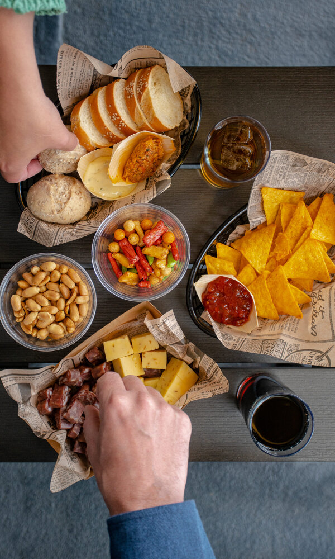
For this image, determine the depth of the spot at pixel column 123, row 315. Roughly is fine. 60 centimeters
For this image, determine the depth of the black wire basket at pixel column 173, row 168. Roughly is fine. 59 centimeters
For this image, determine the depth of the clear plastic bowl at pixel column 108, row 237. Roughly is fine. 62 centimeters
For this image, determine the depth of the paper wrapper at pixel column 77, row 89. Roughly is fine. 59 centimeters
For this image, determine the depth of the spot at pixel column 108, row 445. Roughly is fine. 46 centimeters
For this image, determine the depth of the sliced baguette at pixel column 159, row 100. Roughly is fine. 57 centimeters
